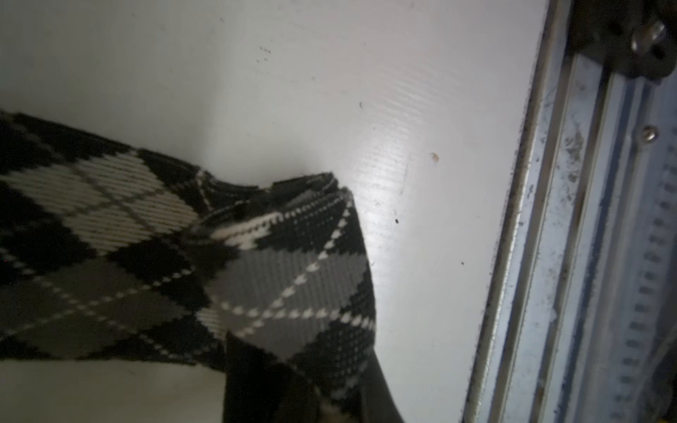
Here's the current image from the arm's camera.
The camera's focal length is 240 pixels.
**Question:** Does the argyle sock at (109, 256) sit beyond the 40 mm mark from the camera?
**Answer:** yes

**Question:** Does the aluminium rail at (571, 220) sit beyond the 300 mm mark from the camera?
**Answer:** no

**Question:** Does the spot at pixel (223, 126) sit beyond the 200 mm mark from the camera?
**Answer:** no

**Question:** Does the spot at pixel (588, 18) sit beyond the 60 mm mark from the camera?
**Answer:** yes

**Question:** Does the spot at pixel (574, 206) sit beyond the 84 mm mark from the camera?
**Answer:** yes

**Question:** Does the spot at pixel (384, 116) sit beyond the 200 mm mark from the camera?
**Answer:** no

